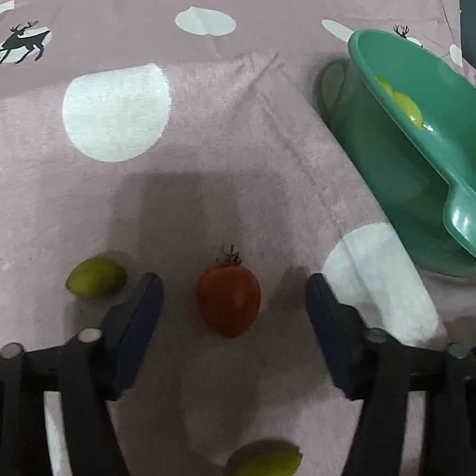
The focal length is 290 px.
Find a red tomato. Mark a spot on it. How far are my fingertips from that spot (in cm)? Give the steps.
Where the fingertips would meet: pixel (238, 281), depth: about 13.1 cm
Red tomato: pixel (228, 307), depth: about 11.0 cm
Ahead = object depth - fingertip depth = 11.0 - 13.1 = -2.1 cm
Right of the fingertips: about -0.4 cm
Down from the fingertips: about 0.6 cm
Straight-line distance = sqrt(ahead^2 + right^2 + down^2) = sqrt((-2.1)^2 + (-0.4)^2 + 0.6^2) = 2.2 cm
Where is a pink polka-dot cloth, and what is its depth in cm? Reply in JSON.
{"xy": [1, 180], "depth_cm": 12.6}
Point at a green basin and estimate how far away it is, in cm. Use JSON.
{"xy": [468, 222], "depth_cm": 9.2}
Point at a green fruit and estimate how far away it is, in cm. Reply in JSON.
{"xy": [95, 277], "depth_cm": 11.0}
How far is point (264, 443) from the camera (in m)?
0.096
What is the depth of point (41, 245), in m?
0.121
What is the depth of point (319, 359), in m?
0.117
